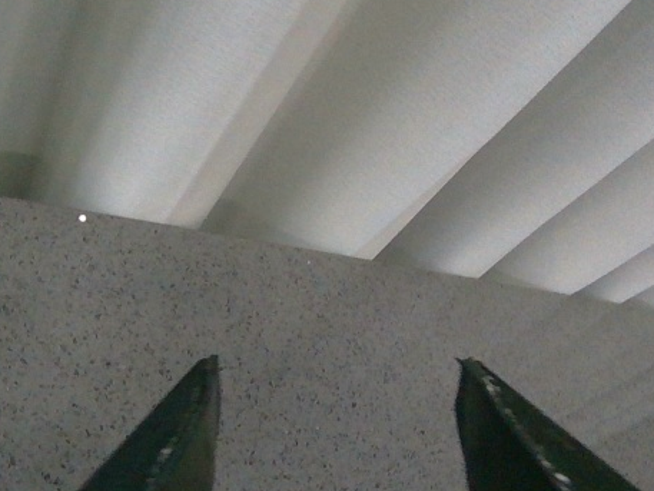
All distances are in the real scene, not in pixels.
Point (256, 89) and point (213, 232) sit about 15 centimetres from each other.
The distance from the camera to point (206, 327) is 32 centimetres.
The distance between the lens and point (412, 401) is 38 centimetres.
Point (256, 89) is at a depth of 29 centimetres.
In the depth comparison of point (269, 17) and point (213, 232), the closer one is point (269, 17).
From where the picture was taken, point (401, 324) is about 43 centimetres away.
